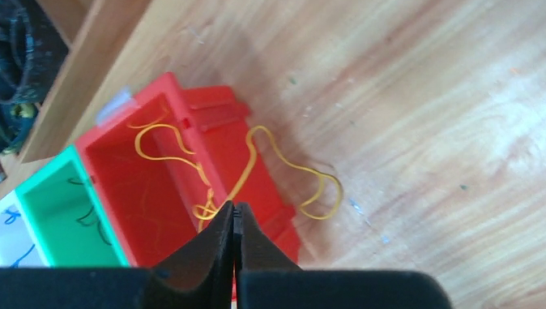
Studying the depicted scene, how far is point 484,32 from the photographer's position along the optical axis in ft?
0.681

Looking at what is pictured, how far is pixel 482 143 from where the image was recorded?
22.0 cm

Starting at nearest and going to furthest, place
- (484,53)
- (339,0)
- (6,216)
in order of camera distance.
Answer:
(484,53), (339,0), (6,216)

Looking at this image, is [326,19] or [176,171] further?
[176,171]

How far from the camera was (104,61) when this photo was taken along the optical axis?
0.324 m

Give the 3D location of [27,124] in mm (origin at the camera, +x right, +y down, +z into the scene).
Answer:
(-249, -31, 337)

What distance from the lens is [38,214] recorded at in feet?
1.079

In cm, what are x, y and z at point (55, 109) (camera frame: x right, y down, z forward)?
(-21.7, -4.5, 33.4)

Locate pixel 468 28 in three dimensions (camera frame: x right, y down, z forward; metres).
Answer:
(0.113, -0.073, 0.210)

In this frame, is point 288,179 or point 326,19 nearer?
point 326,19

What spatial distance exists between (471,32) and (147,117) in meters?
0.221

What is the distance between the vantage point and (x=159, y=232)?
0.965 ft

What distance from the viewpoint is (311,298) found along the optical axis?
0.032m

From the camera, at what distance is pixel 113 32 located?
0.301m

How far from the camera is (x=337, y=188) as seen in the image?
266mm

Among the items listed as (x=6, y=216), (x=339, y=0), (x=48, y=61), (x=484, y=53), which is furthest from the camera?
(x=6, y=216)

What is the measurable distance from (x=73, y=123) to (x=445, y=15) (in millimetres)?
367

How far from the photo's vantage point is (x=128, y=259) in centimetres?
26.9

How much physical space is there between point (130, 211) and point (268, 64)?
0.162m

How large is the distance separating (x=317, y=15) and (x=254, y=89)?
0.071 metres

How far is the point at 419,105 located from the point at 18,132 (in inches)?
15.81

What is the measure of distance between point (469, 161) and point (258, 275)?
228mm
